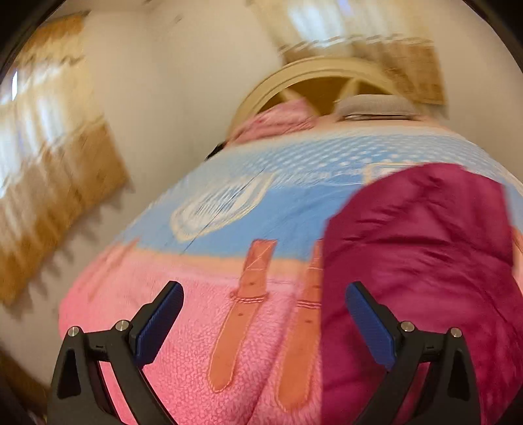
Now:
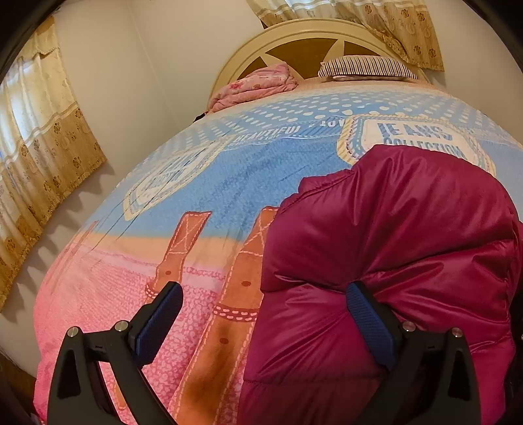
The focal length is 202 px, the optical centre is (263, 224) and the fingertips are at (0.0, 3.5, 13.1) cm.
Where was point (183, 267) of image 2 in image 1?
[266, 279]
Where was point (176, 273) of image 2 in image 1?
[260, 283]
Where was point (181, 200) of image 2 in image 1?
[243, 229]
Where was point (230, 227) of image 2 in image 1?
[296, 251]
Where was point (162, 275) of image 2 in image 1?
[246, 285]
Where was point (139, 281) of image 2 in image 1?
[222, 291]
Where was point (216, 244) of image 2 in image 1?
[288, 263]
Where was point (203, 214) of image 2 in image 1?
[270, 241]
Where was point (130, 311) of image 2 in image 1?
[218, 314]
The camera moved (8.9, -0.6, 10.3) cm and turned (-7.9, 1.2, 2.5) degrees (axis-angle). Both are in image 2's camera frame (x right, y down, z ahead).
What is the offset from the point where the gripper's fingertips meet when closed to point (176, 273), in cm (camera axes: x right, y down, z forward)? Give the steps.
In image 1: (260, 283)
Lens distortion: too large to triangulate
Depth ≈ 20.6 cm
Right of the camera ≈ -9.7 cm
Down from the camera ≈ 5.4 cm
Offset = (right, down, depth) − fingertips = (-9.7, 5.4, 20.6) − (0.0, 3.5, 13.1) = (-9.7, 1.9, 7.5) cm
Between the fingers? no
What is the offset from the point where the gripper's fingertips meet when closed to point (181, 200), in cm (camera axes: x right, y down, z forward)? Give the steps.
In image 1: (243, 229)
Lens distortion: too large to triangulate
Depth ≈ 32.4 cm
Right of the camera ≈ -14.0 cm
Down from the camera ≈ -4.2 cm
Offset = (right, down, depth) − fingertips = (-14.0, -4.2, 32.4) − (0.0, 3.5, 13.1) = (-14.0, -7.7, 19.3) cm
Between the fingers? no
